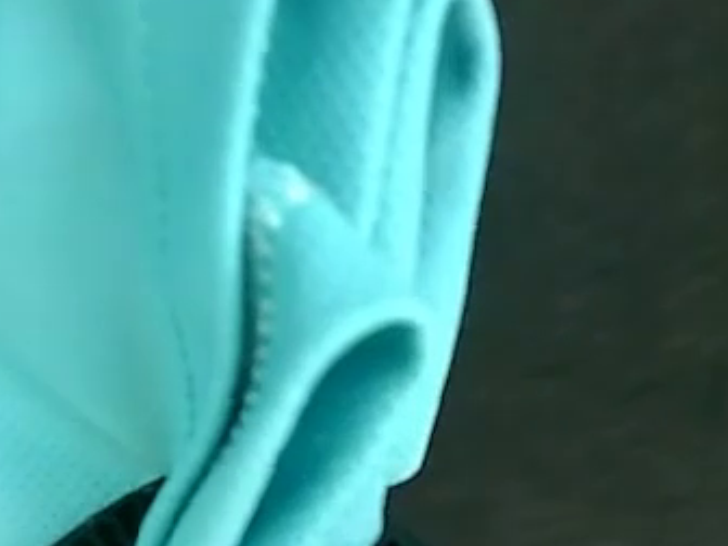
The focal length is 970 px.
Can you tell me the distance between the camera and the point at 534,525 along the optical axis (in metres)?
0.143

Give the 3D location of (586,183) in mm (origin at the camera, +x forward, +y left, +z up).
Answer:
(142, -31, 12)

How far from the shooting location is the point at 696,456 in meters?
0.146

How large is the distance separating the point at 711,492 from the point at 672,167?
4.8 cm

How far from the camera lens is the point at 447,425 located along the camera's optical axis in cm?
14.1

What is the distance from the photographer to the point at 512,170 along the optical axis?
14.2 cm

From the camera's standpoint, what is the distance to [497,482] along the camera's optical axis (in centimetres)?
14.2

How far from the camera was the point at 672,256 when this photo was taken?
0.144 m

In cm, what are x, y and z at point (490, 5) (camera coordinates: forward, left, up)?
(14.0, -1.7, 3.7)

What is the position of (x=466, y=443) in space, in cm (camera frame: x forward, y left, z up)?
(14.2, -1.5, -2.5)

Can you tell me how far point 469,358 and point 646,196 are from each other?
3.4cm

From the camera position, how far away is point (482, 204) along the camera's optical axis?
0.142 m

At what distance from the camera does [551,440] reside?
0.143 metres

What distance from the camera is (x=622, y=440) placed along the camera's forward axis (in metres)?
0.145
